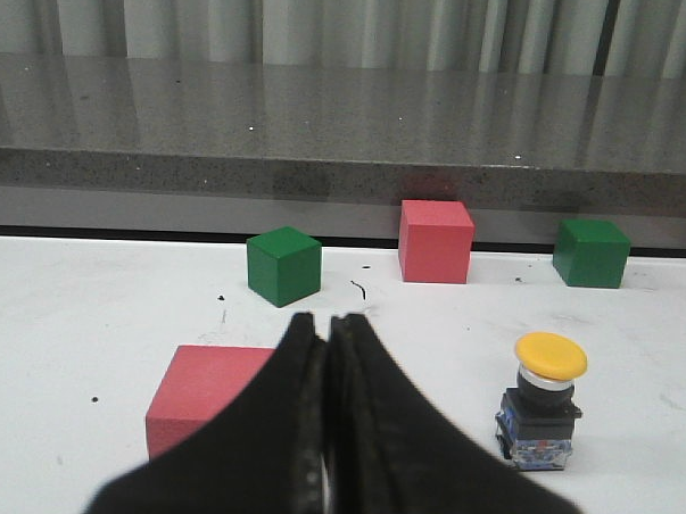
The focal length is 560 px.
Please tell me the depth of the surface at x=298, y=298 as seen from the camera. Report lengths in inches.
19.4 inches
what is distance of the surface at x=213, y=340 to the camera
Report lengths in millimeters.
439 millimeters
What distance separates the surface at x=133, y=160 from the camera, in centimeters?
55.6 centimeters
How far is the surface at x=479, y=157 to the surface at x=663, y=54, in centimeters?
78.6 centimeters
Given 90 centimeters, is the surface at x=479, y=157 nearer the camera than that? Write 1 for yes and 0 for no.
1
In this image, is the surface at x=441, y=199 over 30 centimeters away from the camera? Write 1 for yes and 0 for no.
1
